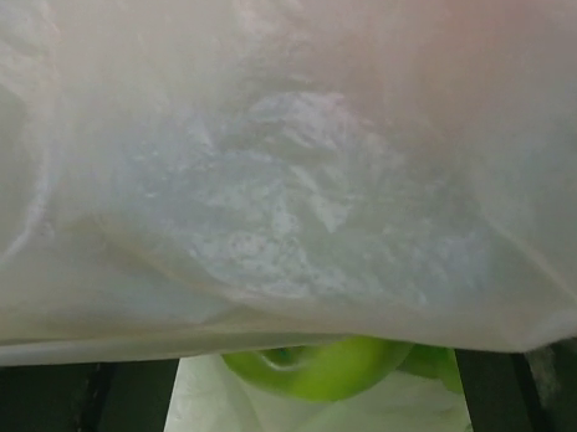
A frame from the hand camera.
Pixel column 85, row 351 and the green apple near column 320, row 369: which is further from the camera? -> The green apple near column 320, row 369
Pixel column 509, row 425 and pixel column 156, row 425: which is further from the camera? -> Pixel column 156, row 425
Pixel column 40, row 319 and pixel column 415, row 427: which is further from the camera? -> Pixel column 415, row 427
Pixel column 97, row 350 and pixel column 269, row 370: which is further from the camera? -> Pixel column 269, row 370
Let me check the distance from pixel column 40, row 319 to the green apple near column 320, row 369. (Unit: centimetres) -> 6.1 cm
